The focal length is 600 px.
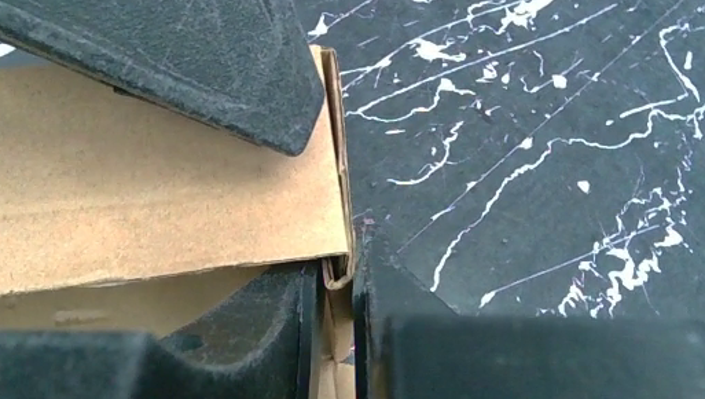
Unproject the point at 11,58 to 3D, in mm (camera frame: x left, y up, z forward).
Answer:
(131, 54, 228)

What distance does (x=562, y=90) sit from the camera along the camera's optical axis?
0.243 meters

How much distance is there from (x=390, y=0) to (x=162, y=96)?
0.191m

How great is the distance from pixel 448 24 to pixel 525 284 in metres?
0.116

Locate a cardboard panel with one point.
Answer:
(33,185)

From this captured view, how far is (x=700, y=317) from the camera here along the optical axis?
206mm

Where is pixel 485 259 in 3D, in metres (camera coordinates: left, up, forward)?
(-0.047, -0.021, 0.209)

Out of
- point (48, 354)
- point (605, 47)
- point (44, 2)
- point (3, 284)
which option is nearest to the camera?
point (48, 354)

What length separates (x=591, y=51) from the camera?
0.831 ft

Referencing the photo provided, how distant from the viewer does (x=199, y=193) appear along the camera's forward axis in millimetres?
105

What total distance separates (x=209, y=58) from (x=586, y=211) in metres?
0.172

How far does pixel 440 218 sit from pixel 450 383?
18.4 centimetres

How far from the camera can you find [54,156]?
108mm

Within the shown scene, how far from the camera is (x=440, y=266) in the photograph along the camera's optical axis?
207 millimetres

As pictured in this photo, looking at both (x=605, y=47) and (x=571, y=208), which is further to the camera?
(x=605, y=47)

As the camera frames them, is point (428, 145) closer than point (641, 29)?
Yes

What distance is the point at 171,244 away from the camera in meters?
0.101

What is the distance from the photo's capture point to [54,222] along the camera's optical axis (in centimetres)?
10.2
